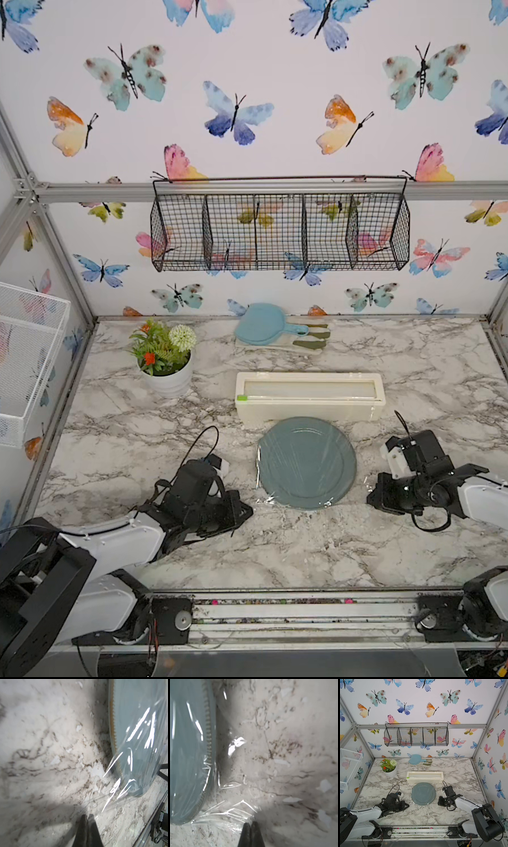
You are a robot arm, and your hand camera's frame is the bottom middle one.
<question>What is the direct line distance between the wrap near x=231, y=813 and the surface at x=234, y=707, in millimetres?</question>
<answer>91 millimetres</answer>
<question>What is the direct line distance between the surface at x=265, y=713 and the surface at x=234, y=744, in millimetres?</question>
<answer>33 millimetres</answer>
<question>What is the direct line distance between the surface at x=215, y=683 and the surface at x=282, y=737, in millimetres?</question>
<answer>68 millimetres</answer>
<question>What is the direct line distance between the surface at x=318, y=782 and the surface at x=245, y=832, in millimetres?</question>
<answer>60 millimetres</answer>
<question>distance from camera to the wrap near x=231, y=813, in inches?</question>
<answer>4.2 inches</answer>
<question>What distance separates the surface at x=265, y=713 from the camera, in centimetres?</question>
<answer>7.6 centimetres</answer>
